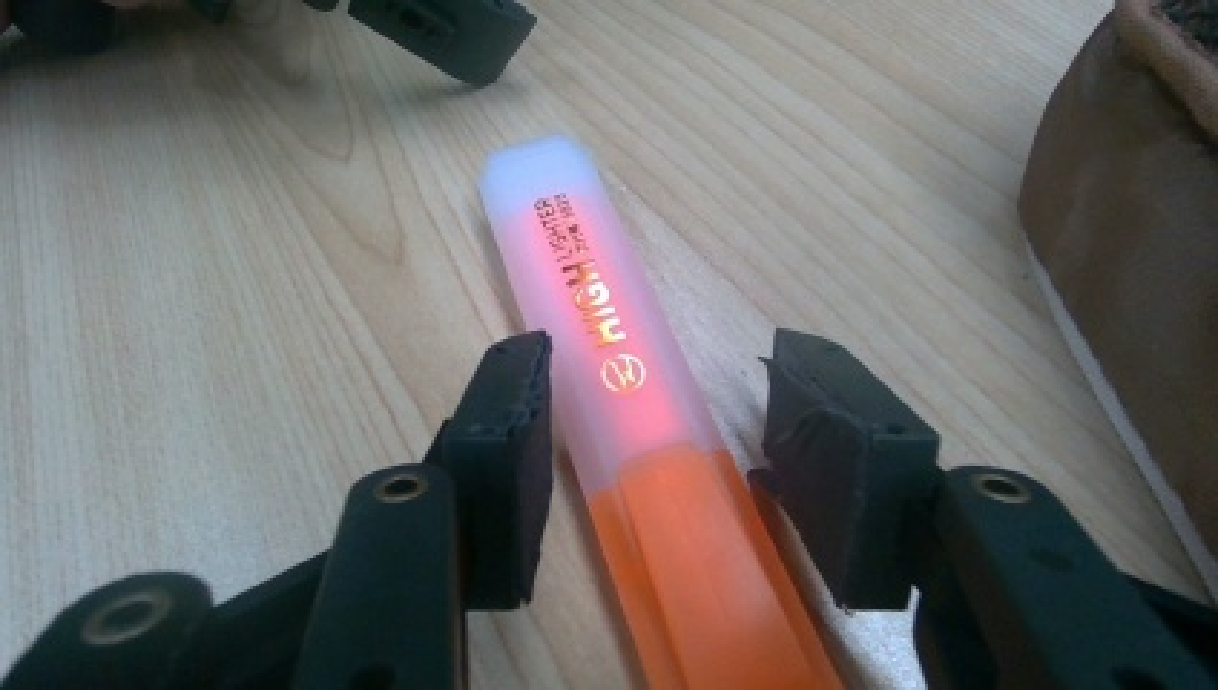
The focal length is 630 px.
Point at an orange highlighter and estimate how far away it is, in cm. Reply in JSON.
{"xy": [716, 616], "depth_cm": 8.3}
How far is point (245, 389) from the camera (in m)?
0.125
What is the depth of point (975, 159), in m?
0.143
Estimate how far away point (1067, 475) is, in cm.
10.4
